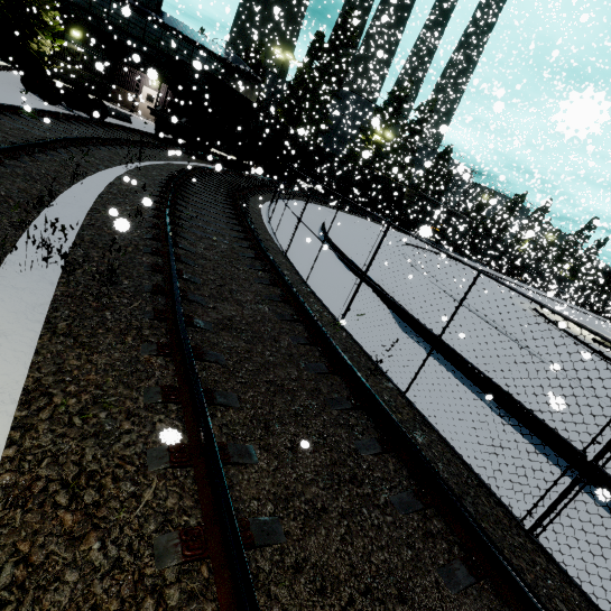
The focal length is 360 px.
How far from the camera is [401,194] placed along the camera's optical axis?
49.7 m

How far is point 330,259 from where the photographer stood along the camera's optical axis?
1205 centimetres

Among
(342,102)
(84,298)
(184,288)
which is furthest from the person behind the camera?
(342,102)

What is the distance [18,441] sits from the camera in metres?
2.44

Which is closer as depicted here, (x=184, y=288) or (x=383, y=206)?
(x=184, y=288)

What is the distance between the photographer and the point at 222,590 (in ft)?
6.35

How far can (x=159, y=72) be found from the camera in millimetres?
33162

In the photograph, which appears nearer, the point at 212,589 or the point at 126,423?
the point at 212,589

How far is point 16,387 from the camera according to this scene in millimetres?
2838

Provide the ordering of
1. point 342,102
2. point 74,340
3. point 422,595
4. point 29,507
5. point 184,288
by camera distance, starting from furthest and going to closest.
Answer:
point 342,102, point 184,288, point 74,340, point 422,595, point 29,507

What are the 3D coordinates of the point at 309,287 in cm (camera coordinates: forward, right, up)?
(800, 12, 39)

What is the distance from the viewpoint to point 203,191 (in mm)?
12829

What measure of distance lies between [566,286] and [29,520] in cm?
8492

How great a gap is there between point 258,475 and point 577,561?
3.53m

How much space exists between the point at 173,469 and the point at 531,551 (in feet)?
11.3

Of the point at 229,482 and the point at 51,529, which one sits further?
the point at 229,482

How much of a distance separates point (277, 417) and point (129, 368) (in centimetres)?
144

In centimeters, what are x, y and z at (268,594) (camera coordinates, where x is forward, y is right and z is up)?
(205, -21, -168)

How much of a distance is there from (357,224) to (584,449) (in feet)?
79.5

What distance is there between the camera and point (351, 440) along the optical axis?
11.9ft

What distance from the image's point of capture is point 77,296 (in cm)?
418

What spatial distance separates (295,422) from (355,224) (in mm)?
23754

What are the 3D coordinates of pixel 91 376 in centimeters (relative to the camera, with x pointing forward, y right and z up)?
(313, -181, -60)
